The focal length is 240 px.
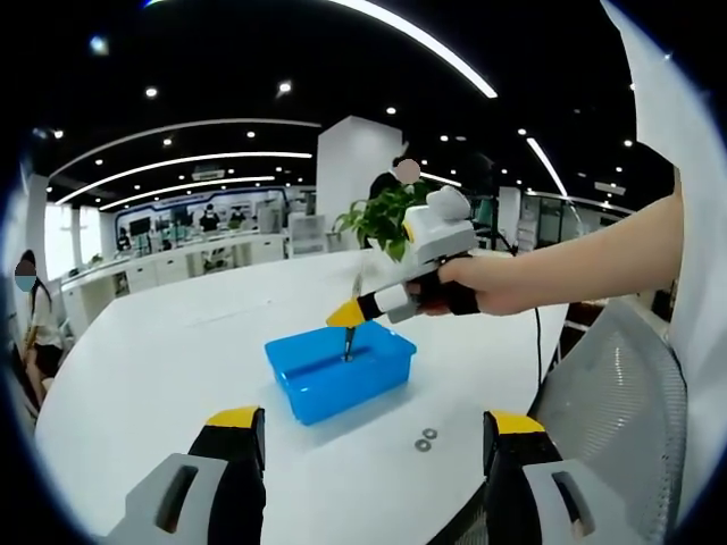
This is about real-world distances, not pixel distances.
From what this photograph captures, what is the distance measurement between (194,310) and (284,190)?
5181 millimetres

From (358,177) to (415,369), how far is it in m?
3.294

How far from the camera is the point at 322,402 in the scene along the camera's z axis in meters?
0.231

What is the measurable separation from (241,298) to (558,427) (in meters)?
0.751

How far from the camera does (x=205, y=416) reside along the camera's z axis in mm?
212

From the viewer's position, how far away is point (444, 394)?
282mm

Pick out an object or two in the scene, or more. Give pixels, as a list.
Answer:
- worktop [148,363]
- blue container [323,383]

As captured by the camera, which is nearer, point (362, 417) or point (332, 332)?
point (362, 417)

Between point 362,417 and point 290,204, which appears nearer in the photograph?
point 362,417

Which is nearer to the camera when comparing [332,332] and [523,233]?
[332,332]

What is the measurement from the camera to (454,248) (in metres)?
0.225

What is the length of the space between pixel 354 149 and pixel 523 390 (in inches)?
138.58

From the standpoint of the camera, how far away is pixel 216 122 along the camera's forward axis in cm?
229.8

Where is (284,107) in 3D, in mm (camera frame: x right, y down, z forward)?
(-1347, -2790, 2508)

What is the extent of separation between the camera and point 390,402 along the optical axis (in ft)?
0.892

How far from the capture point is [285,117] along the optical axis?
283.9cm

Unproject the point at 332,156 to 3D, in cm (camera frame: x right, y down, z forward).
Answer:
(-69.0, -221.1, 325.3)

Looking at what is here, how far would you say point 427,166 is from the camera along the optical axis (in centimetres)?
445.3
